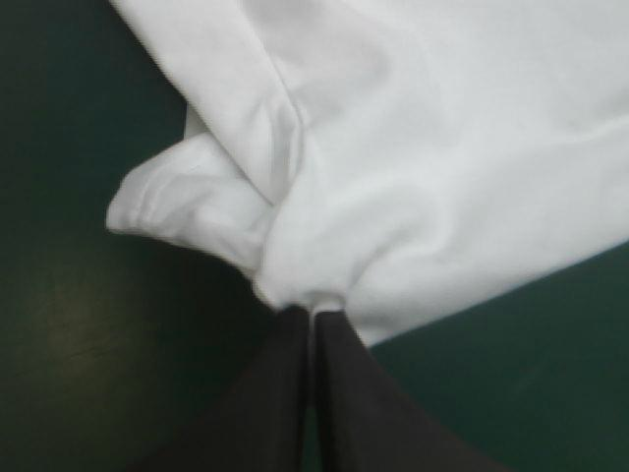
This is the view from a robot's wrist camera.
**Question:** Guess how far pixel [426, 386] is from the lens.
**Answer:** 18.7 cm

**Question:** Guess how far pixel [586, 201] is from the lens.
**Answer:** 17.9 cm

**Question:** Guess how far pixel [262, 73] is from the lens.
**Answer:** 16.6 cm

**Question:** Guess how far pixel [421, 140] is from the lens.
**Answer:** 17.2 cm

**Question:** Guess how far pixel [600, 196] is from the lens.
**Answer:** 17.9 cm

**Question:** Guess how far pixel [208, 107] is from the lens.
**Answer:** 16.1 cm

